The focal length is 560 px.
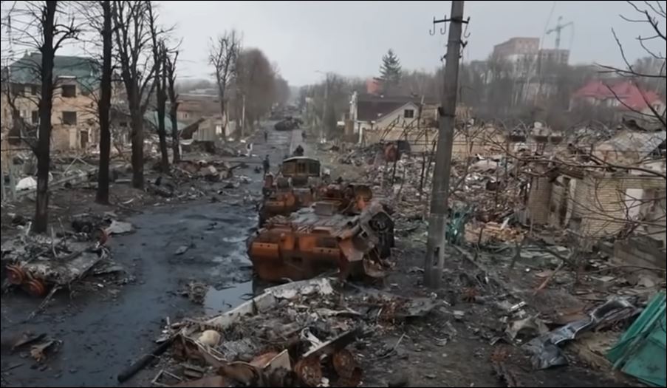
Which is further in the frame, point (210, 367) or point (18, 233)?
point (18, 233)

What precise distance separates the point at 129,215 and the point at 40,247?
8867mm

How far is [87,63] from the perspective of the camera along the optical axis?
2064 cm

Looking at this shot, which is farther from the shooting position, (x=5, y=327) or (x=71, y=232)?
(x=71, y=232)

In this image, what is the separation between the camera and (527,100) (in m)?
60.6

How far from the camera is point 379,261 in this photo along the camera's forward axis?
12703 millimetres

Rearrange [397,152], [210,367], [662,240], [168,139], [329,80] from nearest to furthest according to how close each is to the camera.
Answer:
[210,367] → [662,240] → [397,152] → [168,139] → [329,80]

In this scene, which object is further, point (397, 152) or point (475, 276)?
point (397, 152)

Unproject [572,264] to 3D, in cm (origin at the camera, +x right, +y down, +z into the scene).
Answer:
(578, 169, 1362)

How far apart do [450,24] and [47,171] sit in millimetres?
10843

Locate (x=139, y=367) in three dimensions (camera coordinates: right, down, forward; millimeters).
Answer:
(-2684, 2407, 7824)

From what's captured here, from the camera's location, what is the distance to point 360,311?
9.72 meters

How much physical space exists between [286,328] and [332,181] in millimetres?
13913

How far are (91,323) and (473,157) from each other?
25017mm

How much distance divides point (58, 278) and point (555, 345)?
28.9 ft

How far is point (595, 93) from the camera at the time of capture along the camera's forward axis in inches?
1420

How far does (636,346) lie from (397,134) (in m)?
41.8

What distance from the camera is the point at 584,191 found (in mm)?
16703

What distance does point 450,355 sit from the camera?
27.5ft

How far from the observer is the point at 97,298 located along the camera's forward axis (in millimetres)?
11062

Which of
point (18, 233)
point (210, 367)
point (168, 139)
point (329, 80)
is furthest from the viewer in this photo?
point (329, 80)

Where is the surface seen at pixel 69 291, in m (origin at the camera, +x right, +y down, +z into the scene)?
(-5.09, 1.88, 10.85)

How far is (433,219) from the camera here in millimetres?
11414
